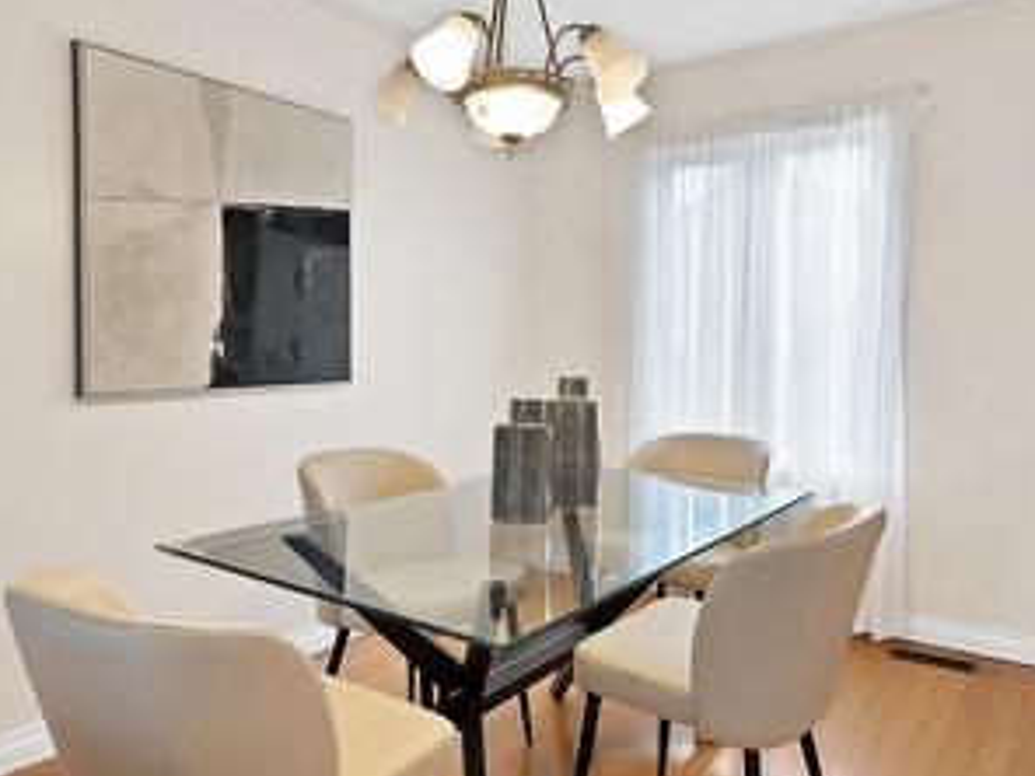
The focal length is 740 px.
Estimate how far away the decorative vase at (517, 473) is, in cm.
202.1
